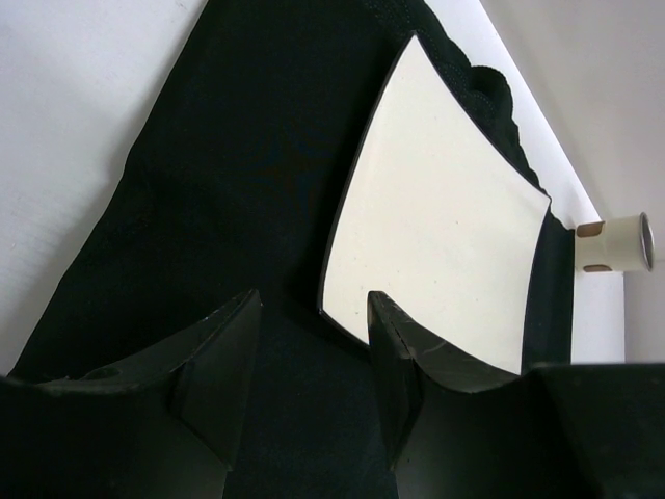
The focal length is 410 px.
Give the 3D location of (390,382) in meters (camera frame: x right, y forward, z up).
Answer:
(0.013, 0.098, -0.030)

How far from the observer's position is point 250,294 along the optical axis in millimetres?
139

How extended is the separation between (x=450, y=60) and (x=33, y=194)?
1.038ft

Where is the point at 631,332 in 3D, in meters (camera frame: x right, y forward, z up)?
(0.564, 0.766, -0.146)

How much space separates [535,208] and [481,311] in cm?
12.6

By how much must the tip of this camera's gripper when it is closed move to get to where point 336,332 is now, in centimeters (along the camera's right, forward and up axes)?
(0.6, 6.8, -2.5)

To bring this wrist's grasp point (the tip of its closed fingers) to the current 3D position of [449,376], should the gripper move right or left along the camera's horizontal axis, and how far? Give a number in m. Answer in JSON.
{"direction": "right", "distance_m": 0.026}

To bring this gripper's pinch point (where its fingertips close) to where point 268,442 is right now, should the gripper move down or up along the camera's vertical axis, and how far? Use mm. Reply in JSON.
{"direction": "down", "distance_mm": 67}

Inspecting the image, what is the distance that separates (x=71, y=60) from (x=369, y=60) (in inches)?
6.90

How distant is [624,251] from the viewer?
510 mm

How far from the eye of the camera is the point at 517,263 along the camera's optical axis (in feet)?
1.124

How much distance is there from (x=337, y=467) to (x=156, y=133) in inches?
7.08

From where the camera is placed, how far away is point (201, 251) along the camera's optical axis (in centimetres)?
17.0

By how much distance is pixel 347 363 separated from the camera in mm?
221

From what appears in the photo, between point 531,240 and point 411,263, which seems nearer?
point 411,263

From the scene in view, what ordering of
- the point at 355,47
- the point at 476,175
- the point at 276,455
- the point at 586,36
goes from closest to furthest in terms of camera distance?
1. the point at 276,455
2. the point at 355,47
3. the point at 476,175
4. the point at 586,36

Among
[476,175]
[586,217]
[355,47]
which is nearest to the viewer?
[355,47]

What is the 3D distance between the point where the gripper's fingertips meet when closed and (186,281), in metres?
0.056

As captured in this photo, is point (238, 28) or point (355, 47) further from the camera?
point (355, 47)

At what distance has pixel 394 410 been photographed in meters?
0.094

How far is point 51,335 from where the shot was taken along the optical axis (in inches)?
4.98

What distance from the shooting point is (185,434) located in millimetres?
76

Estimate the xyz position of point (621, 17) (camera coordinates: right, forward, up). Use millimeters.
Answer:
(302, 424, 251)

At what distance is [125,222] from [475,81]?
1.060 feet

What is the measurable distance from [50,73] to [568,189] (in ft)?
2.023

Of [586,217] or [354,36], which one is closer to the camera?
[354,36]

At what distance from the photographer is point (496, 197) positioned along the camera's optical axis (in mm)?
333
